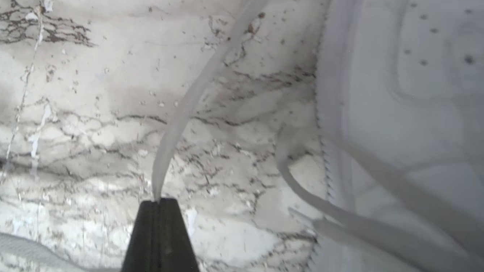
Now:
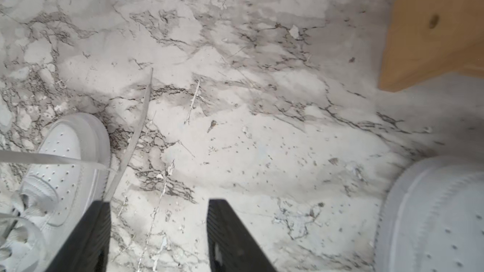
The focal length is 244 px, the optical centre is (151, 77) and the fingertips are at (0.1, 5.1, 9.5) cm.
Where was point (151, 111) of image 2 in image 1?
out of view
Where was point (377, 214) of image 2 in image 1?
[322, 15]
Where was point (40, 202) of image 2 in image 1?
out of view
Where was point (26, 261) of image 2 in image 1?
out of view
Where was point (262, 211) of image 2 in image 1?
[189, 39]
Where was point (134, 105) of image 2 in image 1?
out of view
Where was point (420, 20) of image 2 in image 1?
out of view
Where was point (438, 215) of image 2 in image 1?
out of view
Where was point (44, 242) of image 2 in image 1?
out of view
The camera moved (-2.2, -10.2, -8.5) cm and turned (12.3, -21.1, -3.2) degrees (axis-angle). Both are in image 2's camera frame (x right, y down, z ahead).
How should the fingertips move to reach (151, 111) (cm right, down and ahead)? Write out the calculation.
Same point in image 1: out of view, so can't triangulate
Depth by eye: about 28.2 cm
Right of the camera: about -0.1 cm
Down from the camera: about 3.7 cm
Offset = (right, down, depth) - fingertips = (-0.1, 3.7, 28.2) - (0.1, 5.1, 9.5) = (-0.2, -1.4, 18.7) cm
If I closed now, would that point be between the fingertips? no
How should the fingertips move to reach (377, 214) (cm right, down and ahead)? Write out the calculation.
Same point in image 1: (322, 15)
Lens distortion: small, but non-square pixels can throw off triangulation
Depth by eye: about 19.4 cm
Right of the camera: about 18.0 cm
Down from the camera: about 10.2 cm
Offset = (right, down, depth) - fingertips = (18.0, 10.2, 19.4) - (0.1, 5.1, 9.5) = (17.9, 5.1, 9.9) cm
If I closed now, would that point be between the fingertips? no
